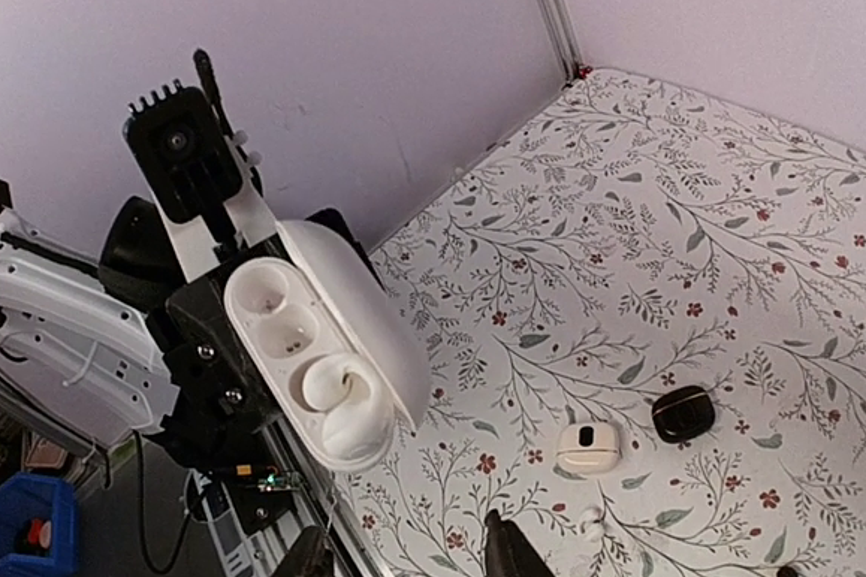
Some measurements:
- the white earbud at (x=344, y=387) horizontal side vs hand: Left.
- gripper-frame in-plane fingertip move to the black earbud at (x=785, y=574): Right: 283 mm, down: 217 mm.
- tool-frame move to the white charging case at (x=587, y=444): Right: 154 mm, down: 200 mm, forward: 234 mm.
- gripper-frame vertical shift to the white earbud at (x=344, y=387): Up: 11 mm.
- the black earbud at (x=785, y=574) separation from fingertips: 365 mm.
